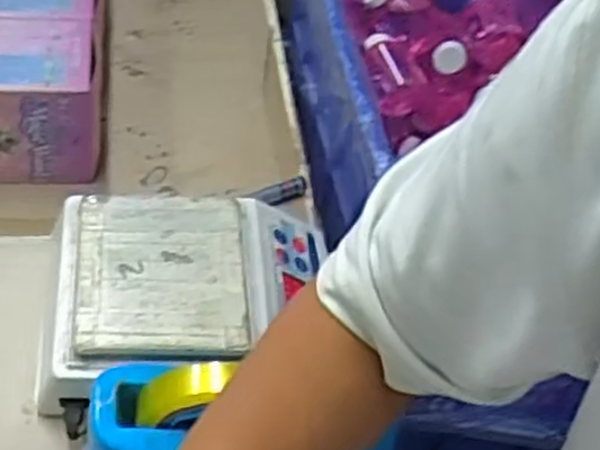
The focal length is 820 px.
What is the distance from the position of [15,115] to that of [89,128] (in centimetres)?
6.5

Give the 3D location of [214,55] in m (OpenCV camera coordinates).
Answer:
(-0.098, -0.187, 0.919)

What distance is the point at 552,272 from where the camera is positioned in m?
0.280

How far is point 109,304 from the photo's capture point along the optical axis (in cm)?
56.6

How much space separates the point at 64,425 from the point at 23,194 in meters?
0.242

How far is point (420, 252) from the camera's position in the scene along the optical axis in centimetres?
34.4

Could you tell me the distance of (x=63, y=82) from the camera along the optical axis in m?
0.664

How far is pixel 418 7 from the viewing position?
3.171 ft

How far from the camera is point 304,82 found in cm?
90.3

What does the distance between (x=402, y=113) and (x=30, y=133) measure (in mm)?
453

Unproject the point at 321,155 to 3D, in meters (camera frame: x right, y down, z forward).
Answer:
(0.017, -0.069, 0.854)

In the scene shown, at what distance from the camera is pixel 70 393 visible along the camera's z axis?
55.8 centimetres

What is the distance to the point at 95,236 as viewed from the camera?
1.985 ft

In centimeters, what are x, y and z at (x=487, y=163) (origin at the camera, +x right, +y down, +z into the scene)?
(6.2, -2.0, 30.2)

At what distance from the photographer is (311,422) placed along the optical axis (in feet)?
1.299
